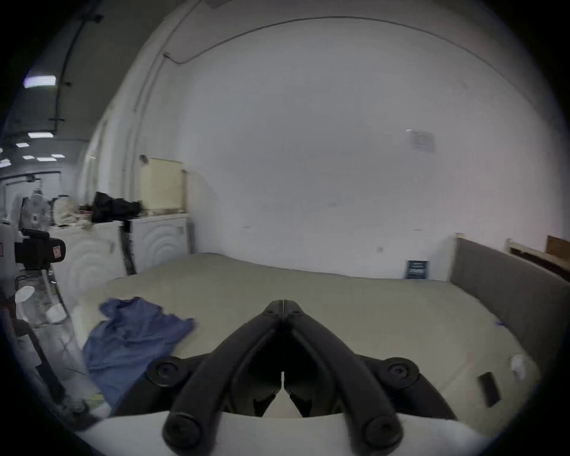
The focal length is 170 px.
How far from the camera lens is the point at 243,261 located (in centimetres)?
126.4

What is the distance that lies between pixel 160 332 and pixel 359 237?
116.0 centimetres

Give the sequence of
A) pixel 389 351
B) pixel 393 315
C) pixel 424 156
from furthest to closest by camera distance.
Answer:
pixel 424 156 → pixel 393 315 → pixel 389 351

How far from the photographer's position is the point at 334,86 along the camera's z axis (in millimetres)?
941

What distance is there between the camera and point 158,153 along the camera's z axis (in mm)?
1626

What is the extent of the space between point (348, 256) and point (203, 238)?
126.4 centimetres

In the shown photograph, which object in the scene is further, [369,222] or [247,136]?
[247,136]

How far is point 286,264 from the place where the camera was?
48.07 inches

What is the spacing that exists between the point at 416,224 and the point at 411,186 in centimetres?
25.6

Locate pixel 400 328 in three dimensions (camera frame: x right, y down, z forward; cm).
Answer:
(43.1, 37.6, 46.1)

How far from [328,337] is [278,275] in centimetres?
98.6

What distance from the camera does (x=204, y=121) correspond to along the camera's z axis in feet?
4.38

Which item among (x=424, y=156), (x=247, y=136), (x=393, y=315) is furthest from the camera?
(x=247, y=136)

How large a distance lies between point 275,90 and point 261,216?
1.06 metres

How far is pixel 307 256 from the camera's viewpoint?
1.17 metres

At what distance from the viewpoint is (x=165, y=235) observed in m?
1.13

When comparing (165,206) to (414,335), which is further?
(165,206)

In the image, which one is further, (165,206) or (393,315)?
(165,206)

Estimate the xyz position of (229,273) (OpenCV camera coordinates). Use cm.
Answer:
(-35.4, 28.5, 100.4)

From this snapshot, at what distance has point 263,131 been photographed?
1163 millimetres

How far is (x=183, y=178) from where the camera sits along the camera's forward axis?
145.1 centimetres

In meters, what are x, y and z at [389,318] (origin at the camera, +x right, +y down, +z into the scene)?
(0.425, 0.367, 0.534)

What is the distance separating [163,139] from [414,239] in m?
2.78
